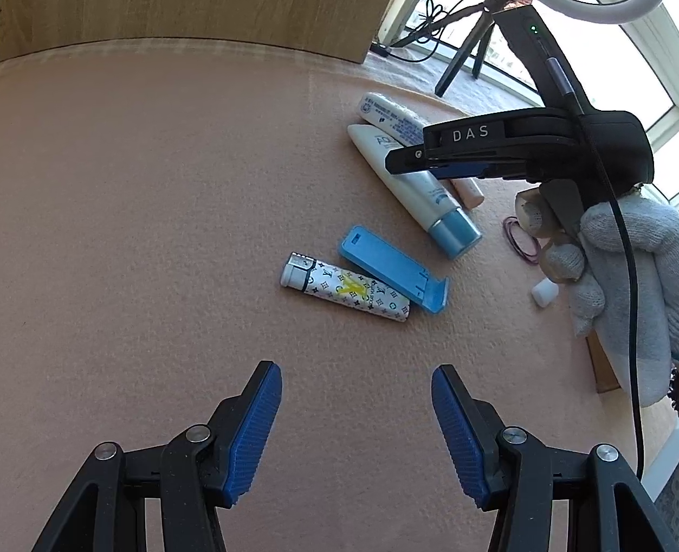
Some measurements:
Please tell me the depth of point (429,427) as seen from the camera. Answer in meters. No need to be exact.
0.19 meters

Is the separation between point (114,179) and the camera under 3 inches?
no

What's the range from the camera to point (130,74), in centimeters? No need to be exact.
26 centimeters

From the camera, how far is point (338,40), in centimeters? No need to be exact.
36 centimeters

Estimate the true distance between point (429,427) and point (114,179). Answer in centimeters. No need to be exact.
29 centimeters

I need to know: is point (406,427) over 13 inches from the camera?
no

